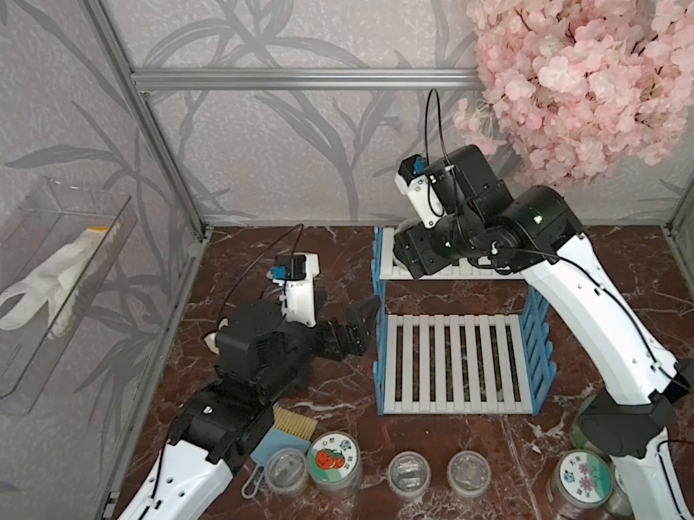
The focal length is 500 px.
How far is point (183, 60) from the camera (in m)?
0.951
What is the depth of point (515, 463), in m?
0.868
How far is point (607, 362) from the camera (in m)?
0.515
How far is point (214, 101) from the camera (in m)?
1.017
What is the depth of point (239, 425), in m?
0.510
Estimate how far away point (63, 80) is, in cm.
81.2
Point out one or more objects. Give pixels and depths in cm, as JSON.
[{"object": "small clear container", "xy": [286, 471], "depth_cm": 80.0}]
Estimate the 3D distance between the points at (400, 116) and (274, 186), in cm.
35.7
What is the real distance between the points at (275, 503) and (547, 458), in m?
0.467
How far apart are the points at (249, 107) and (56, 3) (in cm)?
33.9
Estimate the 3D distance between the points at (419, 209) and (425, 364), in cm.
41.9
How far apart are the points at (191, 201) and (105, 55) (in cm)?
37.1
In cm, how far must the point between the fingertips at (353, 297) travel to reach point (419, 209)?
16.9
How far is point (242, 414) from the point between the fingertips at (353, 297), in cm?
24.6
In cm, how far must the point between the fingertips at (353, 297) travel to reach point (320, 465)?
27.7
